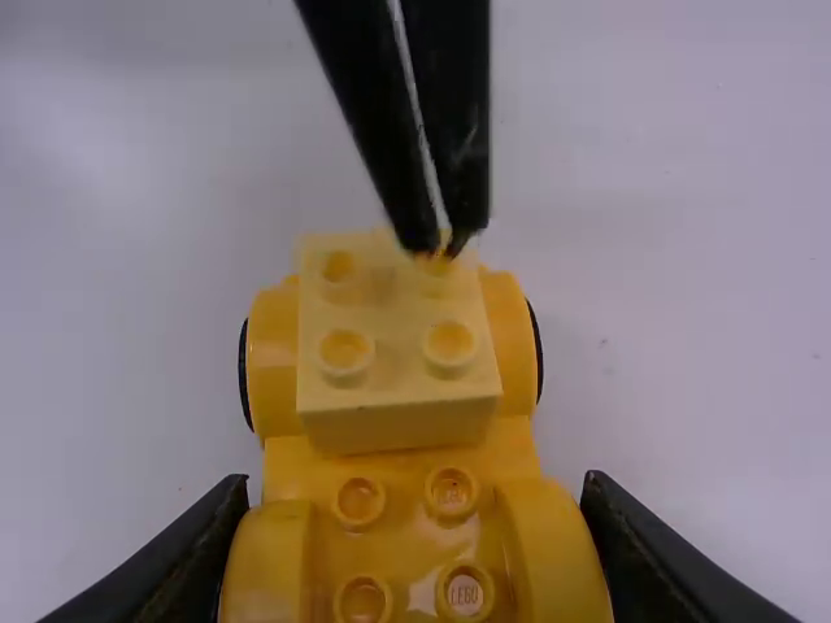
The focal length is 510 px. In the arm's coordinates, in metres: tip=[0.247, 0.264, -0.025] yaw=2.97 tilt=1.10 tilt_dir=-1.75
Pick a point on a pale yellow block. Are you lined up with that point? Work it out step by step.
Pale yellow block: pixel (396, 380)
Going straight down, the gripper lands at: (420, 504)
Offset right in the image ≈ -0.004 m
Offset up in the image ≈ 0.011 m
Image right, in the arm's axes = (cos(yaw), sin(yaw)) = (cos(2.97), sin(2.97)) = (-0.985, 0.171)
Image up, in the arm's axes = (-sin(yaw), cos(yaw)) = (-0.171, -0.985)
Move = offset right × image right + offset up × image up = -0.004 × (-0.985, 0.171) + 0.011 × (-0.171, -0.985) = (0.002, -0.012) m
Target = tip + move = (0.247, 0.264) + (0.002, -0.012) = (0.249, 0.252) m
Length of the move = √(0.002² + (-0.012)²) = 0.012 m
Lined up (within 0.02 m)? 0.012 < 0.02, so yes
